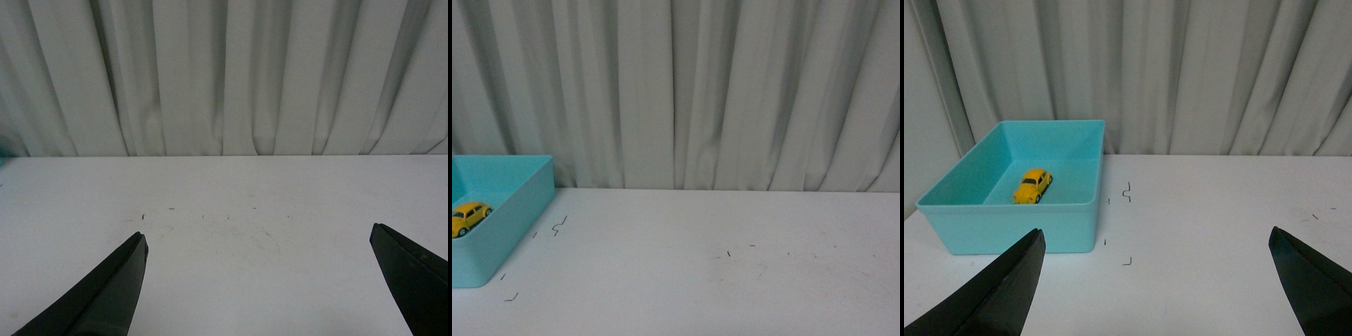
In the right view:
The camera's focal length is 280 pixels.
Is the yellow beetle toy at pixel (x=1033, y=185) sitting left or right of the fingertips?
left
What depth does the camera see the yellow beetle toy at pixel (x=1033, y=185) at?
501 mm
